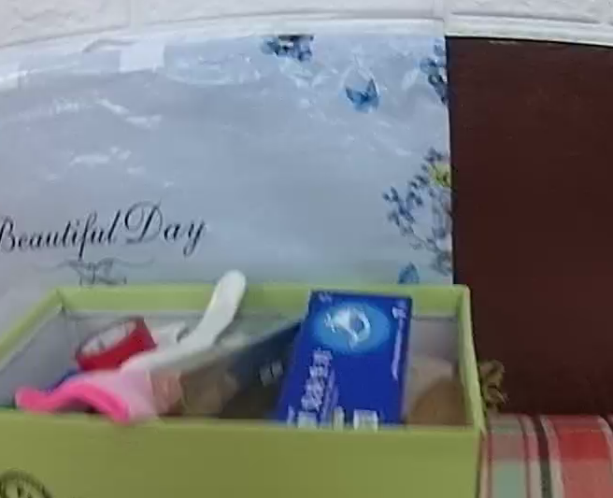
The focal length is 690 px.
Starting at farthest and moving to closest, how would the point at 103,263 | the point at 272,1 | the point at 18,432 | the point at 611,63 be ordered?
1. the point at 103,263
2. the point at 272,1
3. the point at 611,63
4. the point at 18,432

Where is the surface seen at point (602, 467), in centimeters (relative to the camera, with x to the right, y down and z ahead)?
(17.6, 12.5, 37.1)

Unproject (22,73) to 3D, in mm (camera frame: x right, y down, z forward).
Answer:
(-193, -125, 442)

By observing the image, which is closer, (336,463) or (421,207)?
(336,463)

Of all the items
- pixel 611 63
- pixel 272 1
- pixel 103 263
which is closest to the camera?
pixel 611 63

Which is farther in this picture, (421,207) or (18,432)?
(421,207)

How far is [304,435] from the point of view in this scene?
287 millimetres

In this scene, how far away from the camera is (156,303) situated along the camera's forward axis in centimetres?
45.8

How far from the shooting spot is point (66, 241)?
468 millimetres

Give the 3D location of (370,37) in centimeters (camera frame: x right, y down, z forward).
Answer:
(3.8, -12.8, 40.7)

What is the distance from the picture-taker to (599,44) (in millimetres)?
402

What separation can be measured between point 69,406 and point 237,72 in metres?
0.224

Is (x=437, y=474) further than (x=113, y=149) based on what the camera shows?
No

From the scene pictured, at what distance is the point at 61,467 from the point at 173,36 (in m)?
0.278

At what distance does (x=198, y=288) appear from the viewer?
1.472 feet

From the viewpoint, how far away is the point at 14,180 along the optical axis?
460 mm

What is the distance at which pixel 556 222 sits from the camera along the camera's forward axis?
0.415 meters

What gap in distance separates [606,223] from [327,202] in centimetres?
17.6

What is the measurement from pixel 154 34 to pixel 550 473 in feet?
1.224

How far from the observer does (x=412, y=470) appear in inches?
11.23

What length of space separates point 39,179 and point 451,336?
0.295 m

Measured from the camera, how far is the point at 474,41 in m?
0.396

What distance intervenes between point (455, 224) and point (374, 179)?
0.189 feet
